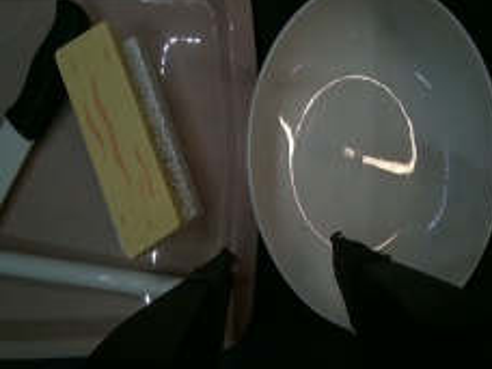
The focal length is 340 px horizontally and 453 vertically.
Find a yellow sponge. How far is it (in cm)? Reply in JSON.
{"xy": [143, 206], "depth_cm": 15.4}
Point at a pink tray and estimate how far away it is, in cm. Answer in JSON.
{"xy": [190, 16], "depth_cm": 18.7}
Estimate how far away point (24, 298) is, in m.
0.181
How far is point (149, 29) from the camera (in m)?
0.186
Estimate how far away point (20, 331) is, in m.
0.177
